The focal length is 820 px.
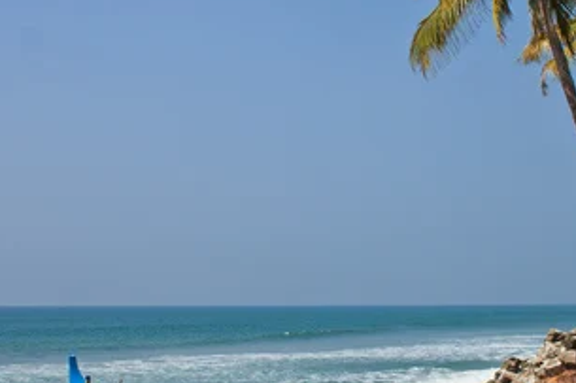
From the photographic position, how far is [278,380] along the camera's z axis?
34.3 meters

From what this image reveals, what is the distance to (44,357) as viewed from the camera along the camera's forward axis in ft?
167

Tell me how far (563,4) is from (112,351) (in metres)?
45.8

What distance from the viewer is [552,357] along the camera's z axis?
1673 cm

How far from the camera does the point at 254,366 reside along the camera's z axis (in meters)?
40.9

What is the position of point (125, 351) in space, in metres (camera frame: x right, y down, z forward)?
(-10.93, 10.83, 56.23)

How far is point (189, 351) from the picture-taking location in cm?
5393

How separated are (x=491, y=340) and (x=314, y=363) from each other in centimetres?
2675

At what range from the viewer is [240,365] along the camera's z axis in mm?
42101

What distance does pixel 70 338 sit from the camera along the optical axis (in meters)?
72.9

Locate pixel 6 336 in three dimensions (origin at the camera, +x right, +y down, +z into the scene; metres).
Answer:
(-25.76, 13.33, 76.85)

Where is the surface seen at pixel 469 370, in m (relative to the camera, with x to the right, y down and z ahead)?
(8.16, 8.06, 36.76)

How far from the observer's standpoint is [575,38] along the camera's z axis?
21.2 meters

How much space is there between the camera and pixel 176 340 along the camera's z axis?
69.7 meters

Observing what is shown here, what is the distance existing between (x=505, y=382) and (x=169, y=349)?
42.8 metres
